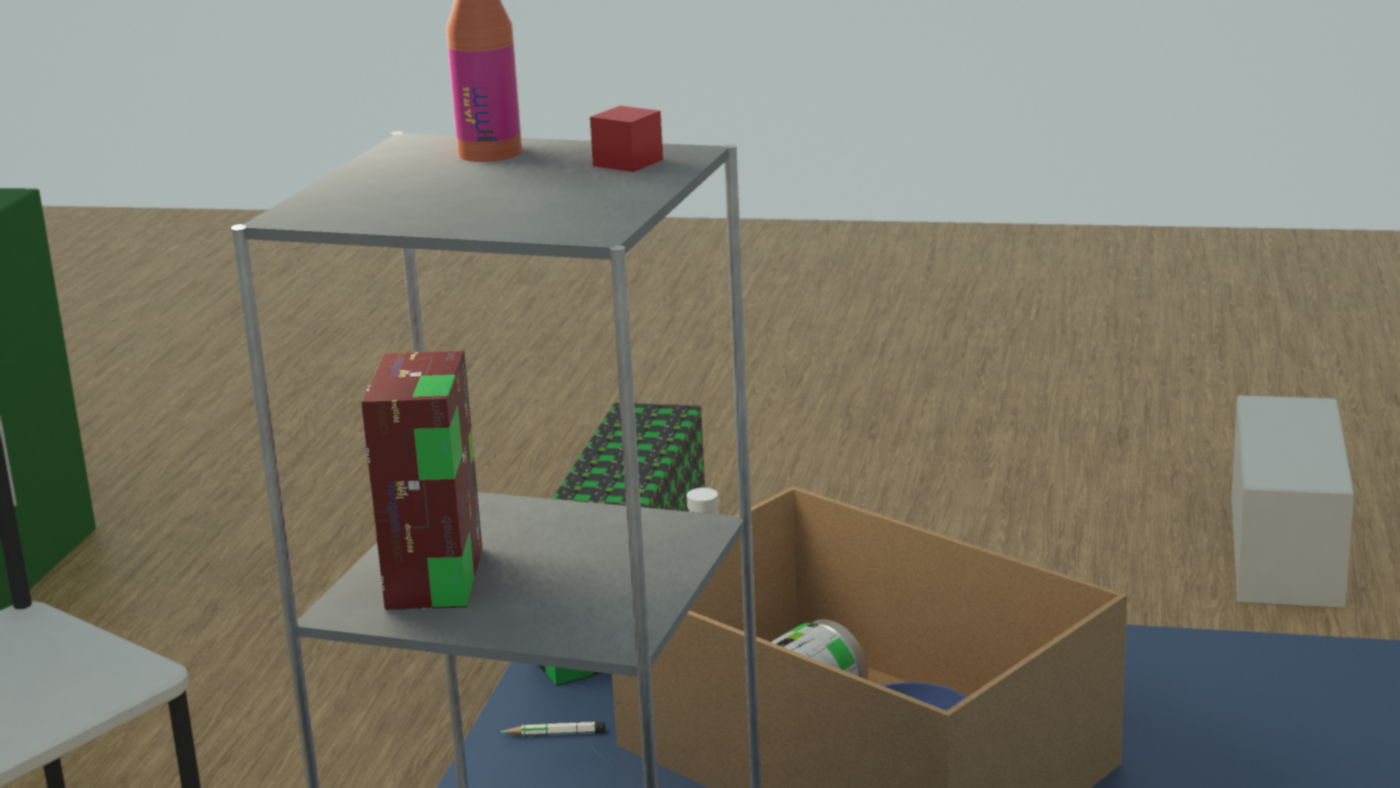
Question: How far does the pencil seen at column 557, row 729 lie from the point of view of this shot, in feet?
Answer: 6.4 ft

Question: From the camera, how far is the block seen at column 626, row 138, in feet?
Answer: 4.9 ft

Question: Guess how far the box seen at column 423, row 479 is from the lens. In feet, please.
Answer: 4.9 ft

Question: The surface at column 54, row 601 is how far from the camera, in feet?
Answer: 14.2 ft

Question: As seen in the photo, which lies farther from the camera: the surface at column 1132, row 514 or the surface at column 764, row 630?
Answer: the surface at column 1132, row 514

